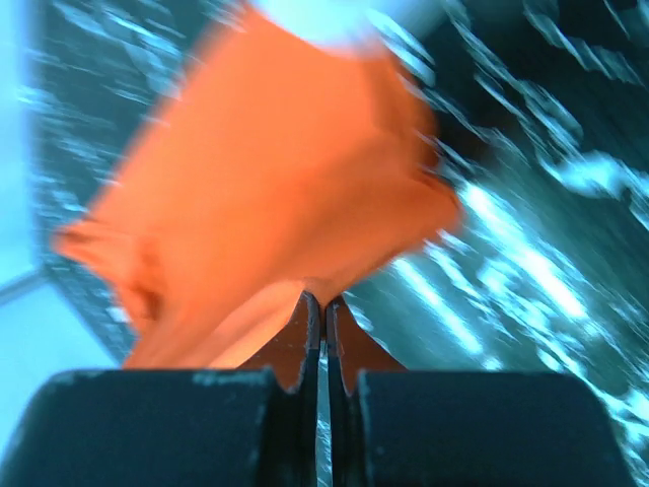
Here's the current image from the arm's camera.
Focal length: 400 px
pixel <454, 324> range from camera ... 28.2 cm
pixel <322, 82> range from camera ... 24.7 cm
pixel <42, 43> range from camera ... 42.2 cm
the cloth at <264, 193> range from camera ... 32.0 cm
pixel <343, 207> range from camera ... 27.6 cm
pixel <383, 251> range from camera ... 25.6 cm
